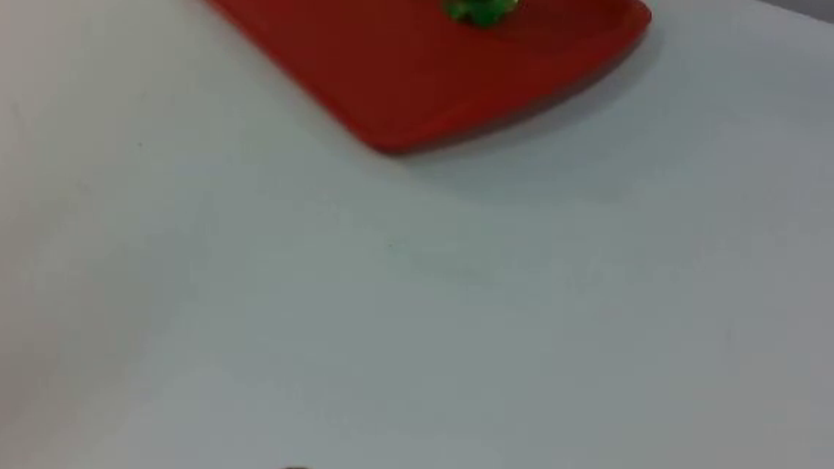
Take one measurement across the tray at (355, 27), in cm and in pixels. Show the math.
True size ~ 29.0 cm
Edges: (241, 29), (643, 29)
Size in the image = 643 - 241 = 402 px
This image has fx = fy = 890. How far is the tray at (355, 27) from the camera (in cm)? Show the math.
Depth = focal length * true size / size in the image = 890 * 29.0 / 402 = 64.2 cm
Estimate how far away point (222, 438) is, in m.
0.447
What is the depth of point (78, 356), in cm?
48.3
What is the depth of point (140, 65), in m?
0.656
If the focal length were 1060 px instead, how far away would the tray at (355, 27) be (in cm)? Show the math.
Depth = focal length * true size / size in the image = 1060 * 29.0 / 402 = 76.5 cm
